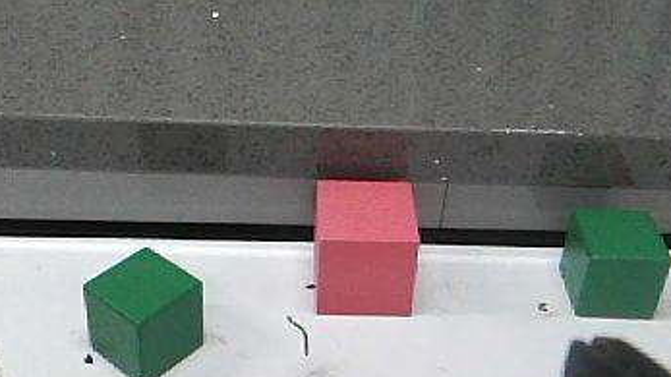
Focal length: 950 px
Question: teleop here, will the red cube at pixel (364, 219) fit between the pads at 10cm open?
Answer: yes

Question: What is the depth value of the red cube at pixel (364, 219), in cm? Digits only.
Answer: 56.4

